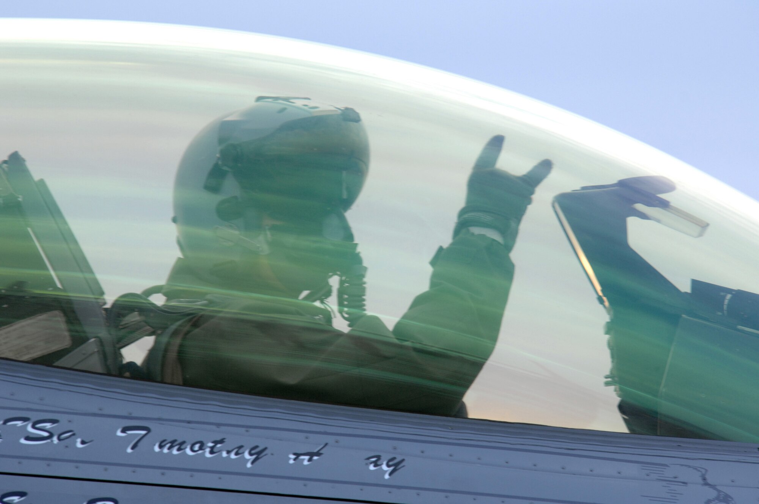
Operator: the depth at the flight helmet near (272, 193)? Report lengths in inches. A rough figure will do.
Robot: It's about 41 in away.
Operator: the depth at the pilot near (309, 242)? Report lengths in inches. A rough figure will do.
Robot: It's about 40 in away.
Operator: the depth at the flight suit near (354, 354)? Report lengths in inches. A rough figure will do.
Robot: It's about 40 in away.
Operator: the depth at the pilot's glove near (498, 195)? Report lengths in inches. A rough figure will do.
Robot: It's about 43 in away.
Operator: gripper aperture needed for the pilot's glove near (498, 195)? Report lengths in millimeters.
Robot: roughly 96 mm
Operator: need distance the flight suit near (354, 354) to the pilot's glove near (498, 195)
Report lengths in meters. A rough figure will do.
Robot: Around 0.32 m.
